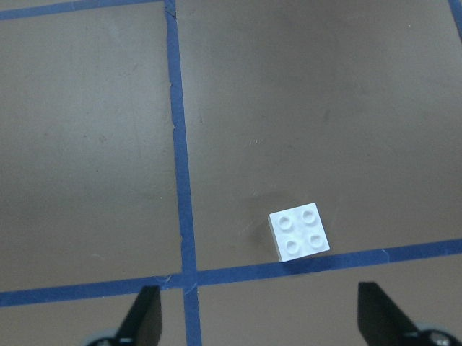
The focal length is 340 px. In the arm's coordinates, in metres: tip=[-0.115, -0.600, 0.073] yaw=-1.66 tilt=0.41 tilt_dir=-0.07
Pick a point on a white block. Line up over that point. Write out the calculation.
White block: at (299, 234)
Going straight down, the gripper lands at: (251, 288)
Gap right in the image ≈ 0.031 m
Gap up in the image ≈ 0.034 m
Image right, in the arm's axes = (cos(yaw), sin(yaw)) = (cos(-1.66), sin(-1.66)) = (-0.089, -0.996)
Image up, in the arm's axes = (-sin(yaw), cos(yaw)) = (0.996, -0.089)
Move = gap right × image right + gap up × image up = 0.031 × (-0.089, -0.996) + 0.034 × (0.996, -0.089) = (0.031, -0.034) m
New position = tip + move = (-0.115, -0.600) + (0.031, -0.034) = (-0.084, -0.634) m
Distance to move = √(0.031² + (-0.034)²) = 0.046 m
Lined up before the move (within 0.02 m)? 0.046 ≥ 0.02, so no
